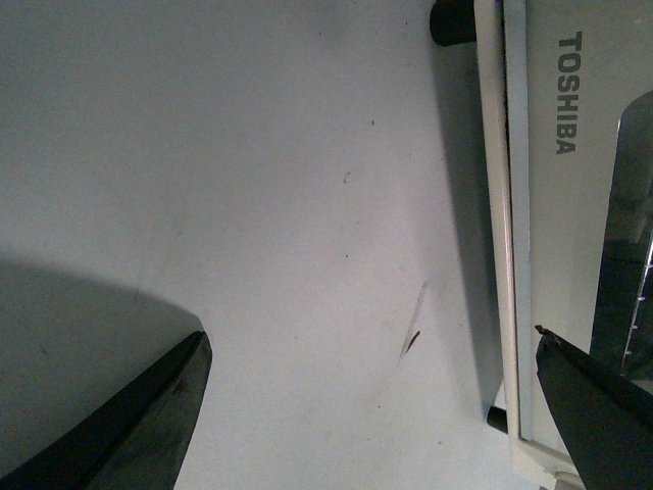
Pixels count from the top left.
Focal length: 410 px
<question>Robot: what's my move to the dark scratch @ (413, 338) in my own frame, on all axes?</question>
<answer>Expressed in the hand's own frame, the displacement to the dark scratch @ (413, 338) is 32 mm to the right, 61 mm down and 67 mm forward.</answer>
